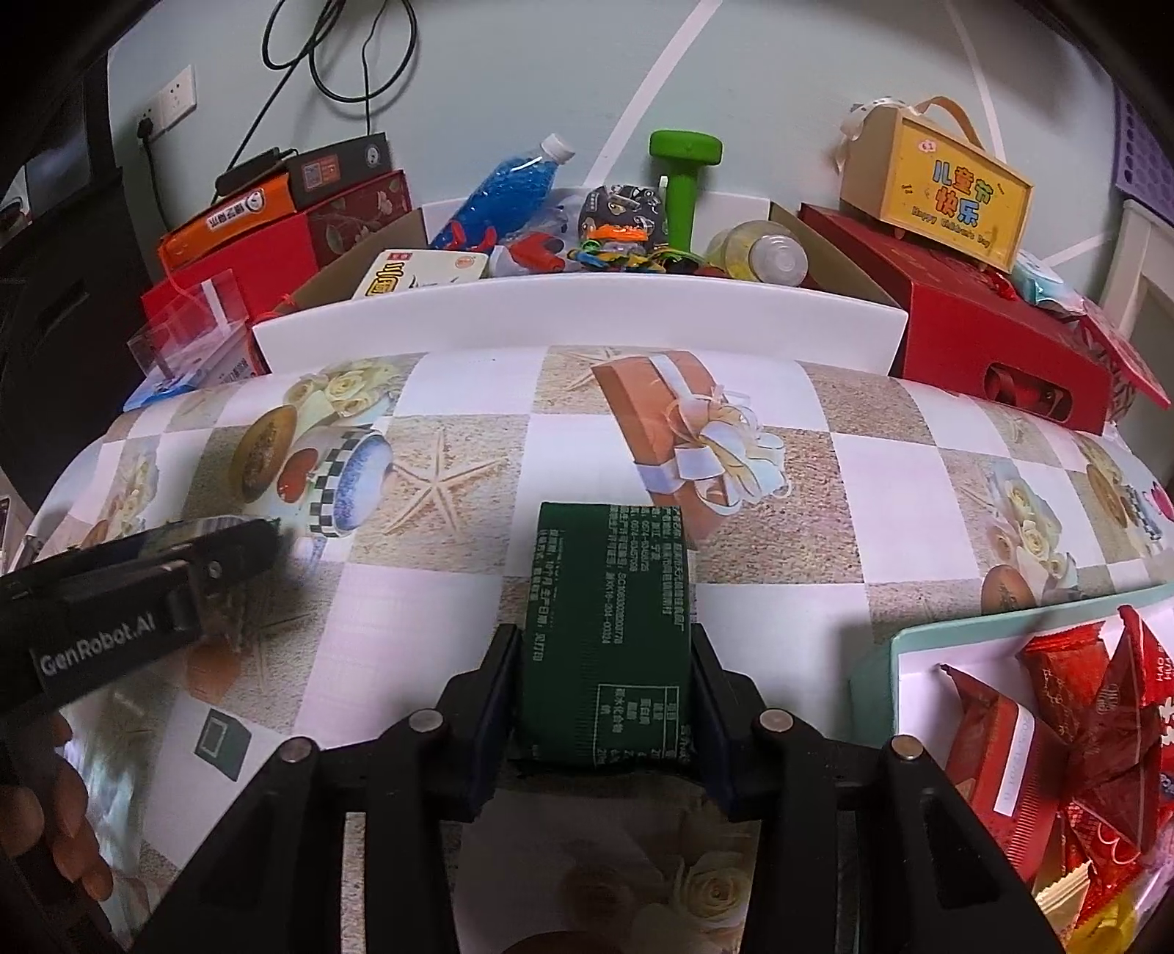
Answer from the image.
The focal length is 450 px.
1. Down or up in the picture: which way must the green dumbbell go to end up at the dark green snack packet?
down
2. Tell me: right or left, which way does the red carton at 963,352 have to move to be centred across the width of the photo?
left
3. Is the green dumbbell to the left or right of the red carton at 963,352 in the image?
left
